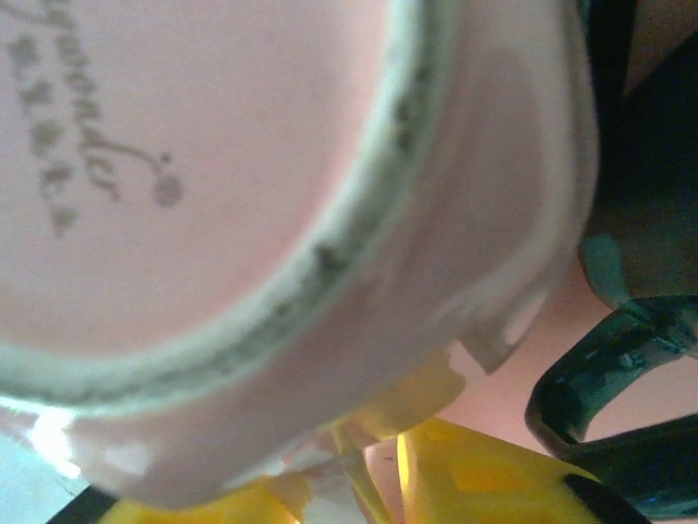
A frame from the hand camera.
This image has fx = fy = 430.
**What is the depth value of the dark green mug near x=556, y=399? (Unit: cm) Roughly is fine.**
It's 10 cm away.

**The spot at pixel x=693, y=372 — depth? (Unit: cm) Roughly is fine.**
About 11 cm.

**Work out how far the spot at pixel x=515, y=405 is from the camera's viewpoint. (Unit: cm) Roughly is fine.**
Roughly 13 cm.

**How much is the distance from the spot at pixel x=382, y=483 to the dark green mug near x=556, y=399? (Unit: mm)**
I get 65 mm.

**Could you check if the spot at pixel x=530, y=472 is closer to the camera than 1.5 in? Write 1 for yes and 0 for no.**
0

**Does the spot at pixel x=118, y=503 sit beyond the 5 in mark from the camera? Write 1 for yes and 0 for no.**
0

